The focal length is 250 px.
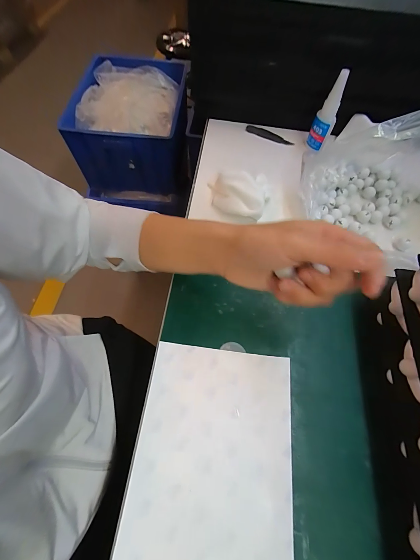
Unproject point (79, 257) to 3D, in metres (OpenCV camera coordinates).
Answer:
(-0.147, -0.026, 0.282)

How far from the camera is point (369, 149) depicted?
13.01 inches

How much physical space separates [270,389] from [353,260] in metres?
0.150

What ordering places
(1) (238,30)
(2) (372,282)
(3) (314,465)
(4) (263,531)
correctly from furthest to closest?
(1) (238,30), (3) (314,465), (4) (263,531), (2) (372,282)

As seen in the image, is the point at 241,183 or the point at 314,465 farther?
the point at 241,183

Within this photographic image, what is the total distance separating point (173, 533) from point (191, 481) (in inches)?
1.37

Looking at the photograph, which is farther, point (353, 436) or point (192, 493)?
point (353, 436)

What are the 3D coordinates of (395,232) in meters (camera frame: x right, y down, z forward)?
(0.263, -0.067, 0.353)

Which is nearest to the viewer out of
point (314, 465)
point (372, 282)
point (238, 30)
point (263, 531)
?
point (372, 282)

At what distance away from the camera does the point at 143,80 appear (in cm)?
105.3

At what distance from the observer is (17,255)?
0.223m

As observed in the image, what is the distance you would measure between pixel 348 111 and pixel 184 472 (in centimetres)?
55.2

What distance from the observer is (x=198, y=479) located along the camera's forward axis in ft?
0.697

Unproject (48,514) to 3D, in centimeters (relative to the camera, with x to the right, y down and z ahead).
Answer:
(-17.2, 24.9, 26.6)

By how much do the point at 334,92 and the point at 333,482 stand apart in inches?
18.50

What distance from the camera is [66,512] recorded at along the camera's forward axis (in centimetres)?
28.7

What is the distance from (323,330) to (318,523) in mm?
166

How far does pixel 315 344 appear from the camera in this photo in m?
0.275

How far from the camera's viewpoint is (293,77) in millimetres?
387

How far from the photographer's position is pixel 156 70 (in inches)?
41.13

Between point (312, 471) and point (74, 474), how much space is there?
27.1cm

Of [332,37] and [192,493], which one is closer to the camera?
[192,493]

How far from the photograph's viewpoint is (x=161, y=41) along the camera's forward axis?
45.39 inches
